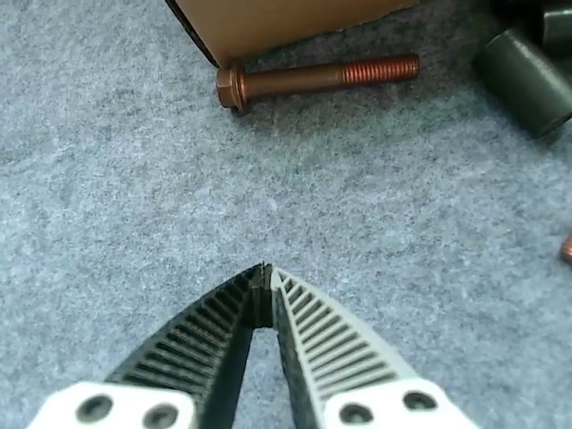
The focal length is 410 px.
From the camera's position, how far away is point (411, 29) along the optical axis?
0.473 ft

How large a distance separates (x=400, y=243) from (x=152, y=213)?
0.291 ft

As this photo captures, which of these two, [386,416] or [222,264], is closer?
[386,416]

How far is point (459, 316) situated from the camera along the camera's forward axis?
125 millimetres

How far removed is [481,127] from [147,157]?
0.118m

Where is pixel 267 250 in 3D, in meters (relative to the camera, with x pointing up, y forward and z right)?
(-0.014, 0.139, -0.004)

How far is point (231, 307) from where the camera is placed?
109mm

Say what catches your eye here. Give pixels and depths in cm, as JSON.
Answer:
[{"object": "cardboard box", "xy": [286, 17], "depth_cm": 13.5}, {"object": "dark cylindrical sleeve", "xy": [528, 75], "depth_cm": 11.9}, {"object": "fuzzy grey tabletop", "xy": [106, 180], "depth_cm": 15.5}, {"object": "coppery threaded bolt", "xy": [314, 79], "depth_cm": 14.2}]

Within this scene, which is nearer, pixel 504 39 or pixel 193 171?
pixel 504 39

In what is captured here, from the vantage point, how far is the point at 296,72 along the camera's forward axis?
0.142m

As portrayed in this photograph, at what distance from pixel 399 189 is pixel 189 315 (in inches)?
3.07

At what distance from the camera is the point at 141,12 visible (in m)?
0.166

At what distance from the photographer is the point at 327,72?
14.1 centimetres

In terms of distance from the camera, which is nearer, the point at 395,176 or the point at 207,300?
the point at 207,300

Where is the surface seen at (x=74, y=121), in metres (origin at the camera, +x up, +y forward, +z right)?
(0.035, 0.162, -0.082)

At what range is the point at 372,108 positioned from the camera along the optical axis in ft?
0.464

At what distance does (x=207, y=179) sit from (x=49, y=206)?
0.210ft

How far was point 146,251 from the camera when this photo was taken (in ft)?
0.481
